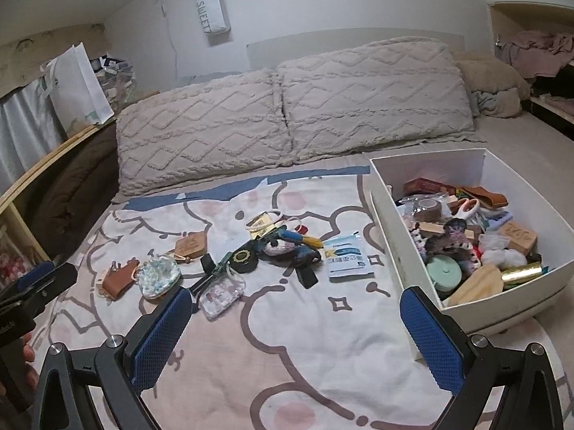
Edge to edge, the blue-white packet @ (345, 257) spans 6.8cm.
